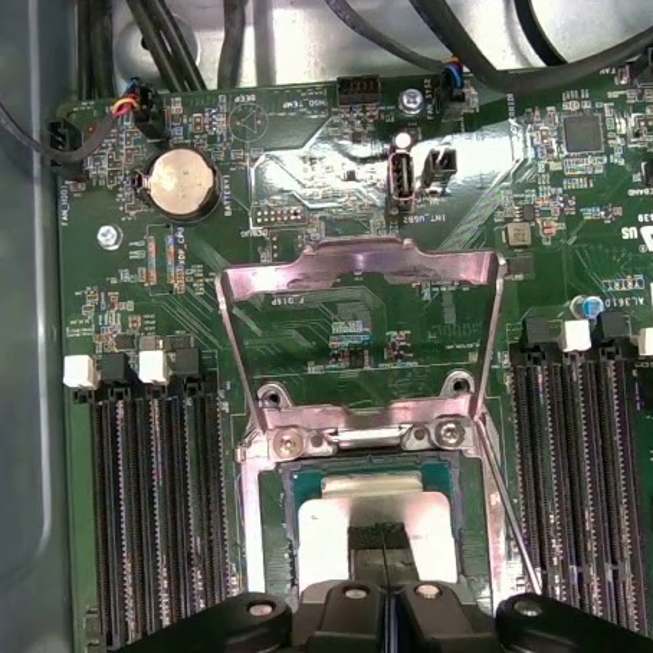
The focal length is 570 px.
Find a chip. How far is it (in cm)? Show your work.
Location: (581, 128)
Edges: (563, 135), (602, 132)
Size in pixels = √((602 − 563)² + (135 − 132)²) = 39 px
Actual size ≈ 1.2 cm
Distance = focal length × actual size ÷ size in pixels = 570 × 1.2 ÷ 39 = 17.5 cm
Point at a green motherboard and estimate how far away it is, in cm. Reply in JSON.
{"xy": [635, 206], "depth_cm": 17.2}
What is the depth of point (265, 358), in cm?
17.1
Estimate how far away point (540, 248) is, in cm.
17.2
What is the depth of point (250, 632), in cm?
9.2
